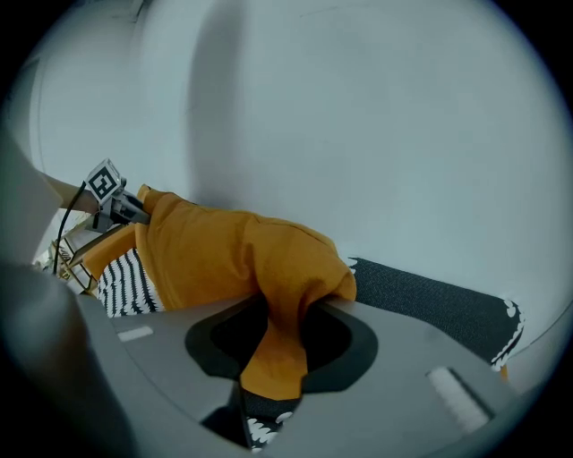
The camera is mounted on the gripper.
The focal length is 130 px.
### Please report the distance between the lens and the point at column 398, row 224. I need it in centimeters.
Roughly 15 centimeters.

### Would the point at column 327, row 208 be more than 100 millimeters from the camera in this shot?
Yep.

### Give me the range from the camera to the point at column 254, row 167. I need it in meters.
Roughly 0.23 meters.

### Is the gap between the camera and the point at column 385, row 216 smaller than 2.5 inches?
Nope.

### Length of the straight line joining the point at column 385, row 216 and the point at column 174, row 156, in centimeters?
Roughly 66 centimeters.

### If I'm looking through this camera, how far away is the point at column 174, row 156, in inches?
Roughly 16 inches.

